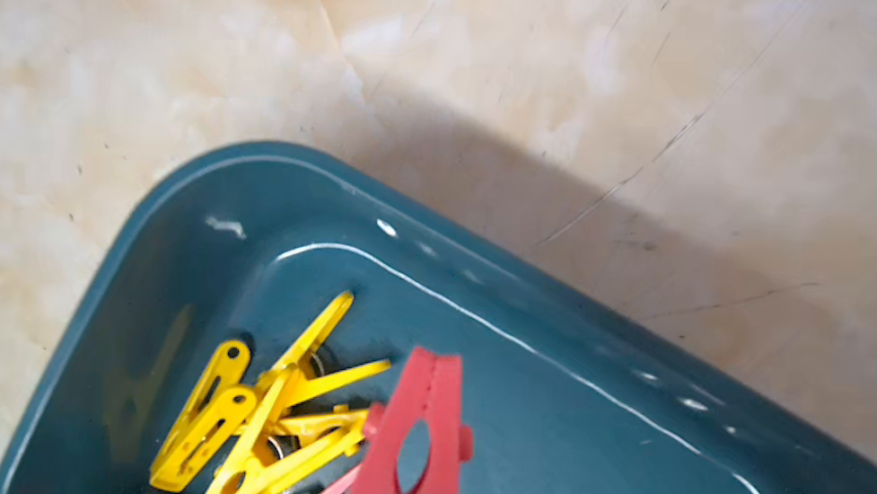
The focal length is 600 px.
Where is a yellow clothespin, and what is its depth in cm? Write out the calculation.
Location: (197, 423)
Opposite edges: (170, 491), (249, 351)
Span in the image = sqrt((249 - 170)^2 + (491 - 351)^2) = 161 px
Physical span ≈ 5.8 cm
Distance from the camera = focal length * physical span / span in the image = 600 * 5.8 / 161 = 21.6 cm
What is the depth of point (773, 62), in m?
0.219
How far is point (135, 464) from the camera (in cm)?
22.7
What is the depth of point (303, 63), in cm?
24.6
